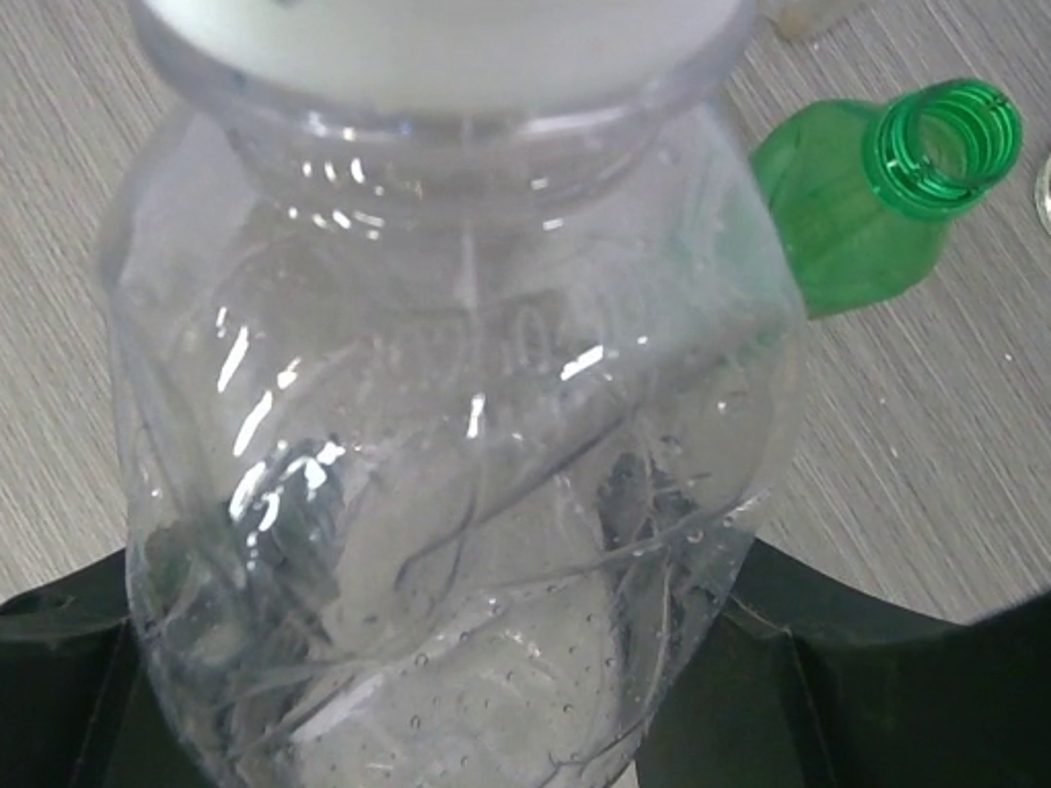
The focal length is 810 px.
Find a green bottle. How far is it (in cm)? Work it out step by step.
Location: (868, 184)
Edges: (778, 229), (1021, 137)
Apparent size = √((1021 − 778)² + (229 − 137)²) = 260 px
Real size ≈ 6.2 cm
Distance = focal length × real size ÷ apparent size = 810 × 6.2 ÷ 260 = 19.3 cm
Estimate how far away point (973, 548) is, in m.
0.328
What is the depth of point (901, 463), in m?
0.329
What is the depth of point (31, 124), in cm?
33.1
